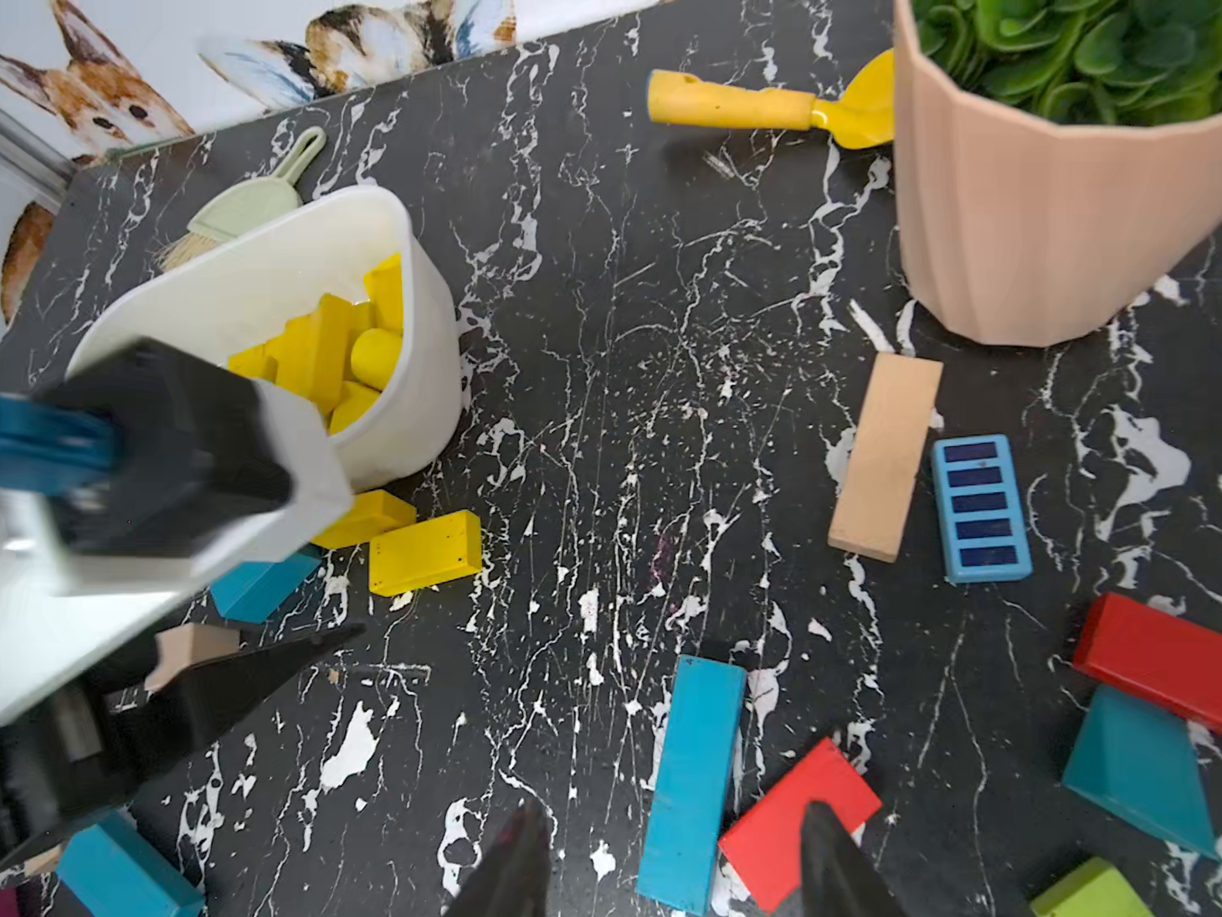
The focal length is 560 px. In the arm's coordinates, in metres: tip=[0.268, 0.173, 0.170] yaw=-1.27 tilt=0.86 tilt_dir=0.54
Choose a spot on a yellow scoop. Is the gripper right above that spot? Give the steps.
Yellow scoop: at (685, 102)
Spot straight below the gripper: (778, 775)
Gap right in the image ≈ -0.031 m
Gap up in the image ≈ 0.343 m
Image right, in the arm's axes = (cos(yaw), sin(yaw)) = (cos(-1.27), sin(-1.27)) = (0.296, -0.955)
Image up, in the arm's axes = (-sin(yaw), cos(yaw)) = (0.955, 0.296)
Move = gap right * image right + gap up * image up = -0.031 * (0.296, -0.955) + 0.343 * (0.955, 0.296) = (0.318, 0.131) m
Goal = tip + move = (0.268, 0.173) + (0.318, 0.131) = (0.586, 0.304) m
Distance to move = sqrt(0.318^2 + 0.131^2) = 0.344 m
Lined up (within 0.02 m)? 0.344 >= 0.02, so no
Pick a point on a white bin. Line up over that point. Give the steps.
White bin: at (222, 305)
Spot straight below the gripper: (778, 775)
Gap right in the image ≈ -0.336 m
Gap up in the image ≈ 0.257 m
Image right, in the arm's axes = (cos(yaw), sin(yaw)) = (cos(-1.27), sin(-1.27)) = (0.296, -0.955)
Image up, in the arm's axes = (-sin(yaw), cos(yaw)) = (0.955, 0.296)
Move = gap right * image right + gap up * image up = -0.336 * (0.296, -0.955) + 0.257 * (0.955, 0.296) = (0.146, 0.397) m
Goal = tip + move = (0.268, 0.173) + (0.146, 0.397) = (0.414, 0.570) m
Distance to move = sqrt(0.146^2 + 0.397^2) = 0.423 m
Lined up before moving (within 0.02 m)? 0.423 >= 0.02, so no
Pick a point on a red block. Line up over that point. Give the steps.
Red block: at (1159, 657)
Spot straight below the gripper: (778, 775)
Gap right in the image ≈ 0.142 m
Gap up in the image ≈ 0.040 m
Image right, in the arm's axes = (cos(yaw), sin(yaw)) = (cos(-1.27), sin(-1.27)) = (0.296, -0.955)
Image up, in the arm's axes = (-sin(yaw), cos(yaw)) = (0.955, 0.296)
Move = gap right * image right + gap up * image up = 0.142 * (0.296, -0.955) + 0.040 * (0.955, 0.296) = (0.080, -0.124) m
Goal = tip + move = (0.268, 0.173) + (0.080, -0.124) = (0.348, 0.049) m
Distance to move = sqrt(0.080^2 + (-0.124)^2) = 0.148 m
Lined up before moving (within 0.02 m)? 0.148 >= 0.02, so no
